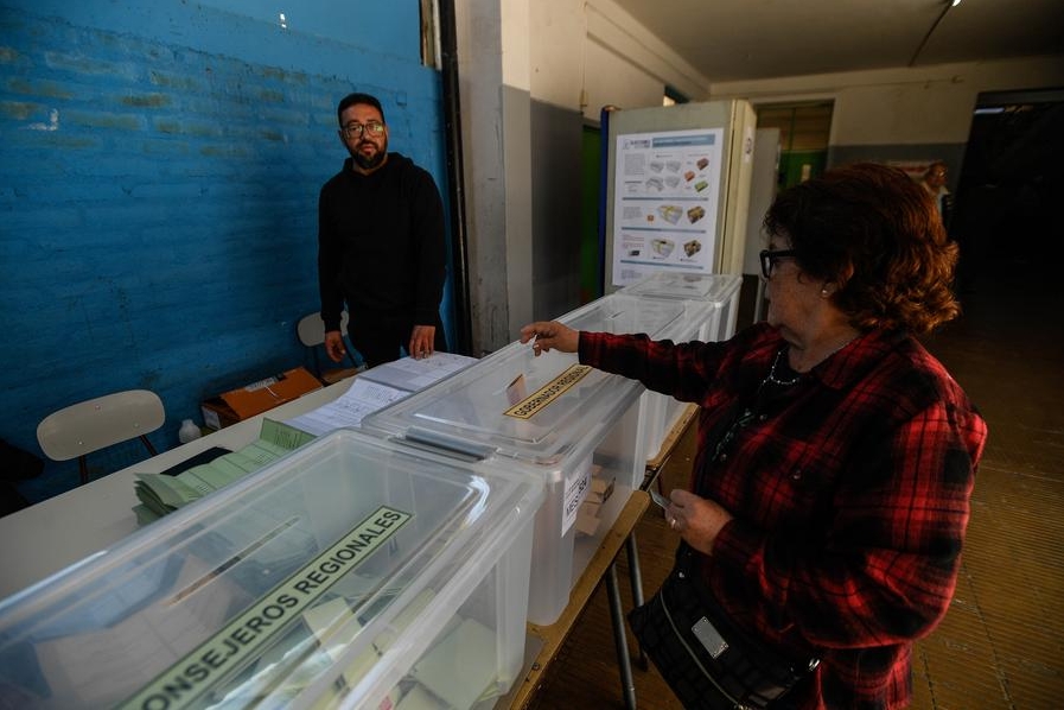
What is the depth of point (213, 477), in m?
0.95
